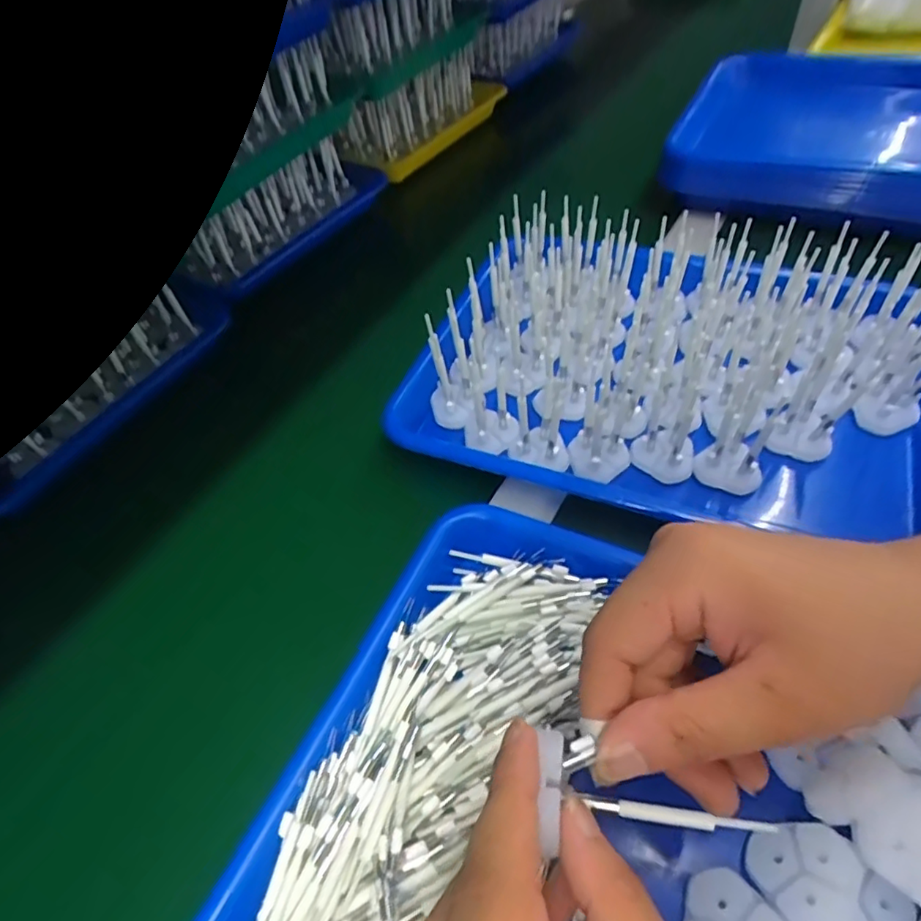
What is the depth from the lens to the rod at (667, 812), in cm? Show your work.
Edges: (582, 801), (777, 832)
True size parallel to the image plane ≈ 6.4 cm
Size in the image = √((777 - 582)² + (832 - 801)²) = 197 px
Focal length ≈ 580 px
Depth = focal length × true size / size in the image = 580 × 6.4 / 197 = 18.8 cm
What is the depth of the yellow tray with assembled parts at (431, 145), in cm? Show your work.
Edges: (360, 164), (506, 87)
True size parallel to the image plane ≈ 19.9 cm
Size in the image = √((506 - 360)² + (164 - 87)²) = 165 px
Depth = focal length × true size / size in the image = 580 × 19.9 / 165 = 70.0 cm
